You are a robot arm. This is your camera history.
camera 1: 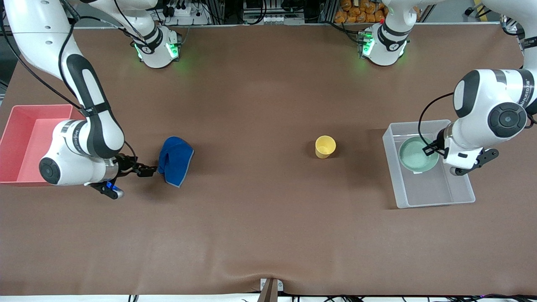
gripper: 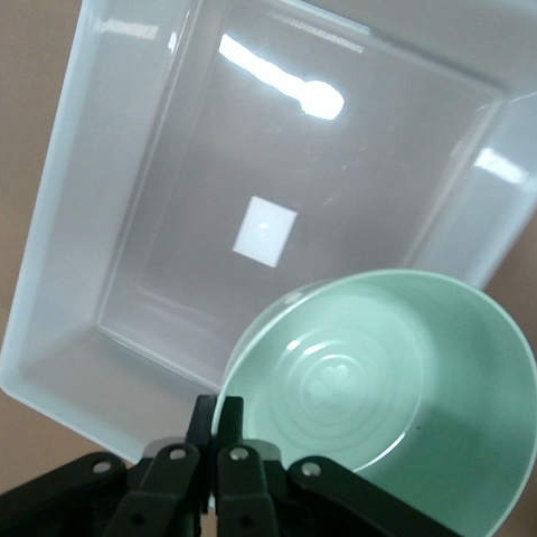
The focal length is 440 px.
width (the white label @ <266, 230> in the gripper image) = 0.036 m
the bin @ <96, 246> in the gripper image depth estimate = 0.339 m
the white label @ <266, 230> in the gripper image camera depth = 0.331 m
